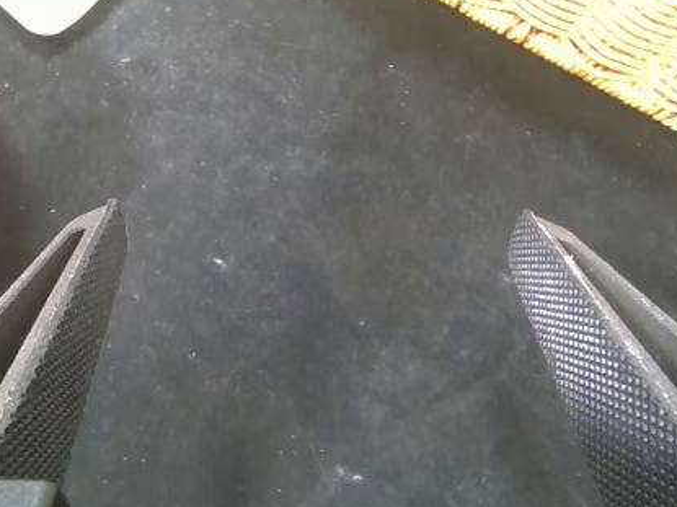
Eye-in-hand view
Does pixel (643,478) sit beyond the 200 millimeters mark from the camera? No
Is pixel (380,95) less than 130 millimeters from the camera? No
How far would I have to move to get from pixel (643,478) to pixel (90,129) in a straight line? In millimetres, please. Around 222 millimeters
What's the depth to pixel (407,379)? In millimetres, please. Around 203 millimeters
